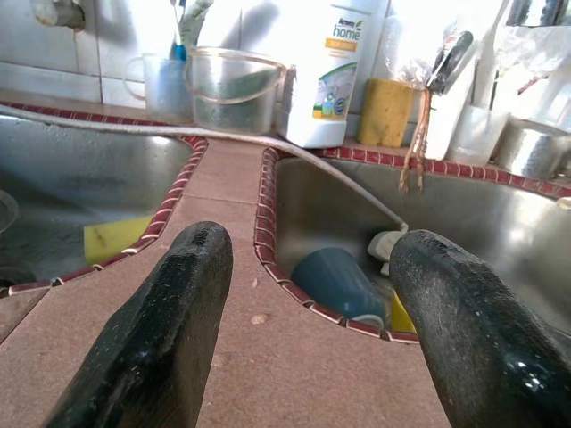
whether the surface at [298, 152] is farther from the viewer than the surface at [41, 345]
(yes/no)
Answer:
yes
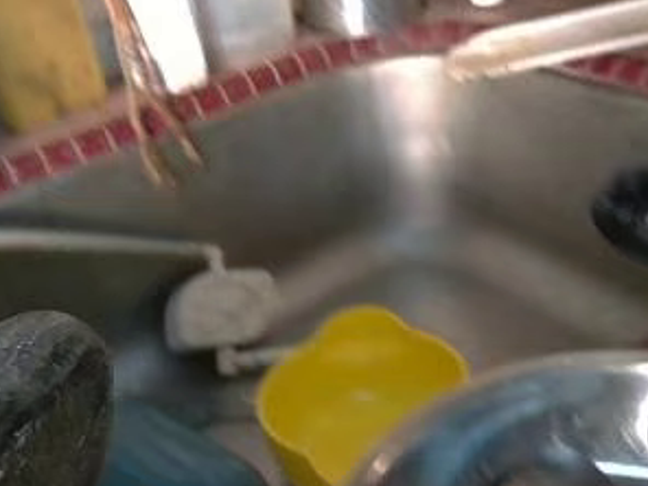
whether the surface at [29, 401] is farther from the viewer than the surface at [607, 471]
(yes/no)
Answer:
no
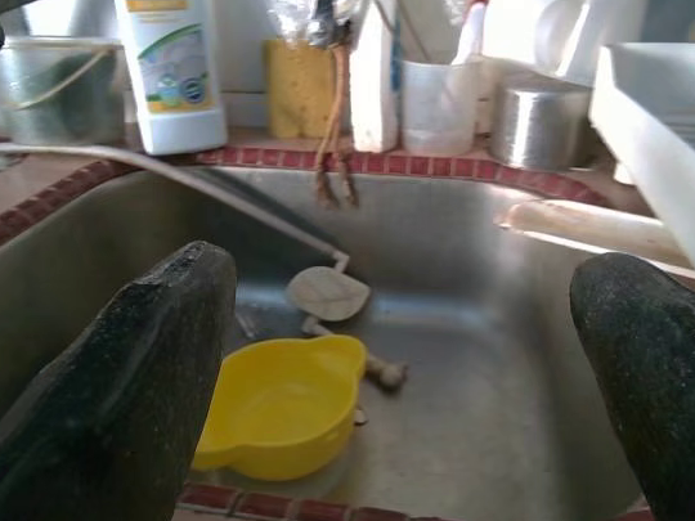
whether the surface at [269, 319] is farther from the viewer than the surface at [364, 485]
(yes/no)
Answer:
yes
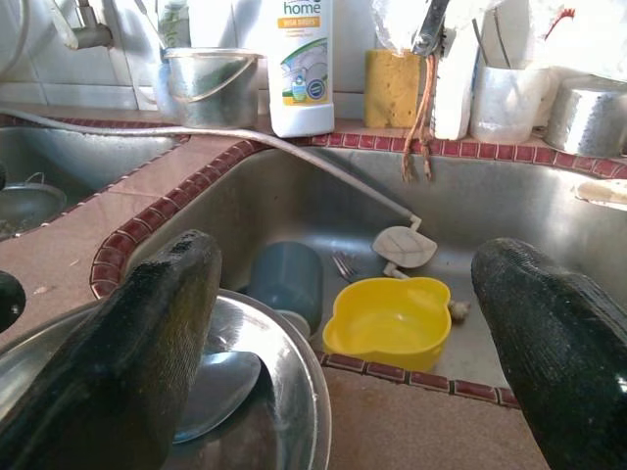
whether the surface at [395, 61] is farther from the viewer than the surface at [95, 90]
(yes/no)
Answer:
no
